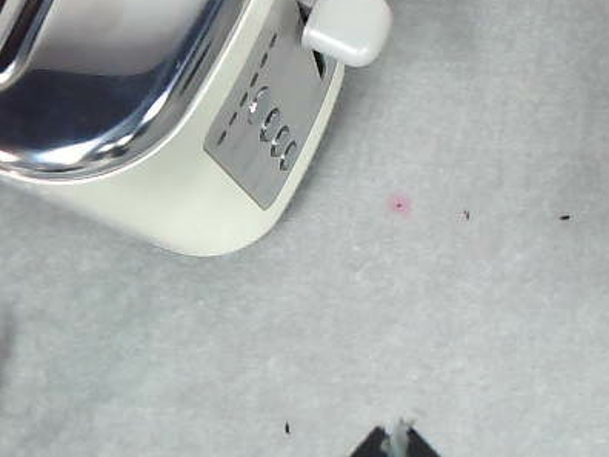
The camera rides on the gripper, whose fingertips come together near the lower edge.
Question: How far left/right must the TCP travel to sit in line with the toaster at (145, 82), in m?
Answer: left: 0.070 m

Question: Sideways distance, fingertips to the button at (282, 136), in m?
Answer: left: 0.050 m

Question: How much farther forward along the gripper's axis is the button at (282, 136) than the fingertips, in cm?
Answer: 17.4 cm

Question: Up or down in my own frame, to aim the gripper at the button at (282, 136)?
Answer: up

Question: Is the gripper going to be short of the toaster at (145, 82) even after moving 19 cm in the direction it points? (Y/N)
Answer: N

